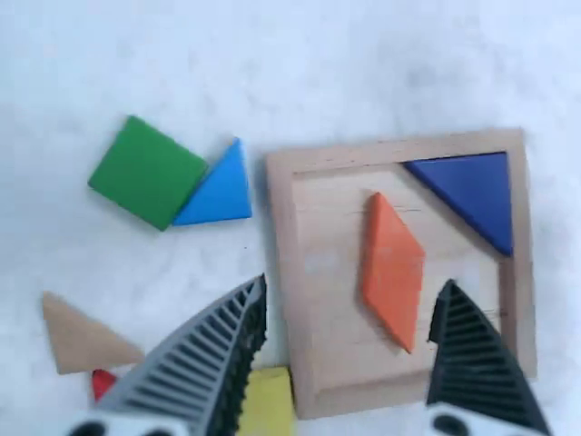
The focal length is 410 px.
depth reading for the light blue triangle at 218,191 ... 17 cm
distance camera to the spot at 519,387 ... 8 cm
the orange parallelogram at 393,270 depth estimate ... 19 cm
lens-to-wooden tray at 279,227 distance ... 18 cm
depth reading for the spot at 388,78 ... 19 cm
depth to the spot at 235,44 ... 18 cm
